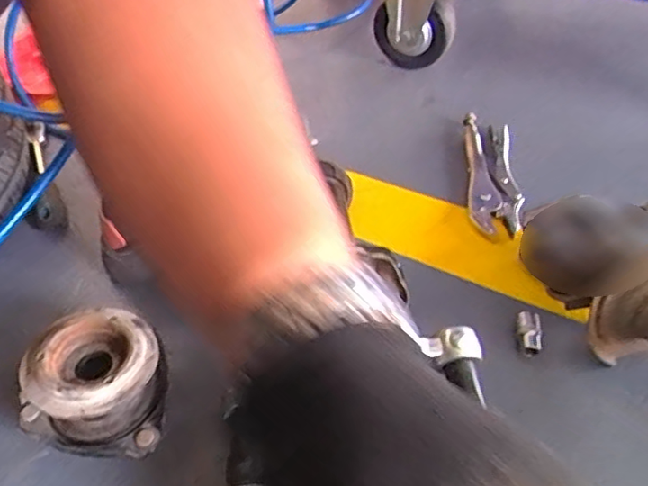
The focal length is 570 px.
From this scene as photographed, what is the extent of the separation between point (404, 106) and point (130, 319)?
2.043 feet

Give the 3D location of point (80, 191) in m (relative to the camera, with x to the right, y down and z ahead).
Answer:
(-0.305, -0.065, 0.713)

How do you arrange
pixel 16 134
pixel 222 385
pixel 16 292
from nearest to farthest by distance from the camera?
pixel 222 385 < pixel 16 292 < pixel 16 134

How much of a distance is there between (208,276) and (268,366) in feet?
0.124

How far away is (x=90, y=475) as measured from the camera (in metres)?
0.467

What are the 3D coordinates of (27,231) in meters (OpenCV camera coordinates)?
(-0.346, -0.013, 0.664)

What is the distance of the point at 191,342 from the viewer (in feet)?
1.730

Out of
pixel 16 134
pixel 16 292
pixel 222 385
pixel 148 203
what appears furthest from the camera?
pixel 16 134

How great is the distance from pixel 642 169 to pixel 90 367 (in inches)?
28.56

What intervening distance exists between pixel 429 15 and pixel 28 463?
755mm

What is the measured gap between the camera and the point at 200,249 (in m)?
0.188

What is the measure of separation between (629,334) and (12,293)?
614 millimetres

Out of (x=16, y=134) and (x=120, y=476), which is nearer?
(x=120, y=476)

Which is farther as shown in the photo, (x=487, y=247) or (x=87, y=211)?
(x=87, y=211)

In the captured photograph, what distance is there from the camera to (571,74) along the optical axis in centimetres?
93.7

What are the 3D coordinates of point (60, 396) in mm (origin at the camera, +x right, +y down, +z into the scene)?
(-196, 114, 424)

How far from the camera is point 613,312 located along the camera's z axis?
485 mm

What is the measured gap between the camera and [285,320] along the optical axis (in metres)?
0.171

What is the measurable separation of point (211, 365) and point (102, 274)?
0.192 meters

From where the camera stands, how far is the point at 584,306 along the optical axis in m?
0.537

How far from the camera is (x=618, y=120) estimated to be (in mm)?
773

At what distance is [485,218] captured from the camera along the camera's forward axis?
644 millimetres

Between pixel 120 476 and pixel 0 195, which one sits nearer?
pixel 120 476
